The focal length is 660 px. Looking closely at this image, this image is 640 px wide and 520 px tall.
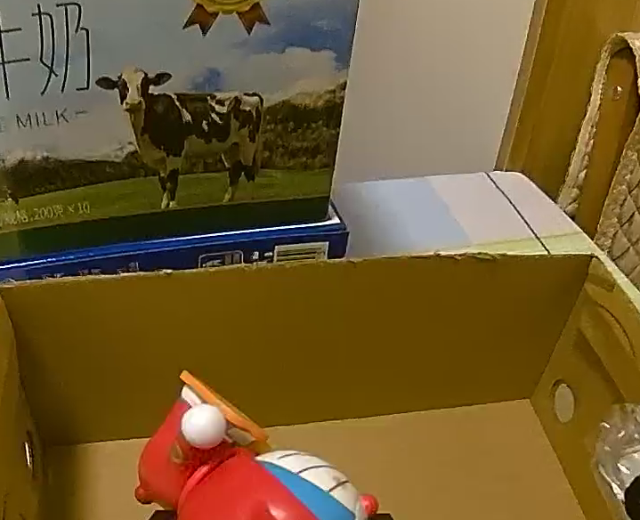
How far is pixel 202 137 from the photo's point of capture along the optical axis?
1.201 feet

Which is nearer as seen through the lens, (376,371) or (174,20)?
(174,20)

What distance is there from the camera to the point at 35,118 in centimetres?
32.4

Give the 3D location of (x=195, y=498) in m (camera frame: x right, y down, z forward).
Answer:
(-0.025, 0.048, 0.128)

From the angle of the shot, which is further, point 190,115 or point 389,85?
point 389,85

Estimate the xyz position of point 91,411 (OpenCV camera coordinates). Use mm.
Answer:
(-131, 85, 359)

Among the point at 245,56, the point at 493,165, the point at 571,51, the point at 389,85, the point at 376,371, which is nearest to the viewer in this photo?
the point at 245,56

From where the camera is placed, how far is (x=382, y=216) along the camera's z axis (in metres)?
0.612

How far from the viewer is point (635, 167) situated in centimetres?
67.6

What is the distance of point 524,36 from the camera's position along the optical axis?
643 mm

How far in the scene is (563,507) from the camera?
0.379m

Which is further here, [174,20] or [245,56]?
[245,56]

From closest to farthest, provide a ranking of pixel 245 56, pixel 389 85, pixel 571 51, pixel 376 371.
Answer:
pixel 245 56 < pixel 376 371 < pixel 571 51 < pixel 389 85

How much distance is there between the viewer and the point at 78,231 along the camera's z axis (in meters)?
0.374

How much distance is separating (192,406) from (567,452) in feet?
1.090

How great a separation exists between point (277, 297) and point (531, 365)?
0.187m

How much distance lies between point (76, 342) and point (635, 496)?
0.267 m

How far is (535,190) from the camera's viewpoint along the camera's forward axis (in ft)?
2.269

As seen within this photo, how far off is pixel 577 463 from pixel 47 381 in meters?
0.322

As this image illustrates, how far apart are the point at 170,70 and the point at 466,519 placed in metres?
0.303

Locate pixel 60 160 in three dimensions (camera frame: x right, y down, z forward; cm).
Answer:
(-14.0, -5.8, 34.3)

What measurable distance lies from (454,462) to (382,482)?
5.1cm

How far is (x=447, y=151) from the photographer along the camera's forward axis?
0.834 metres
